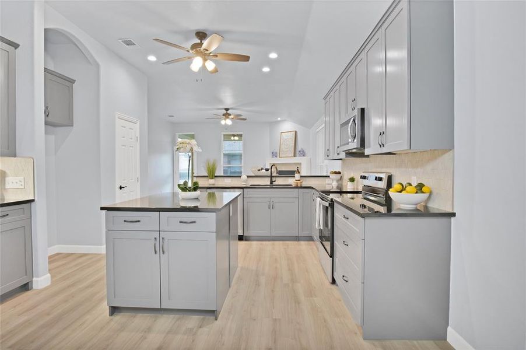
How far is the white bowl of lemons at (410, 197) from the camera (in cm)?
216.4
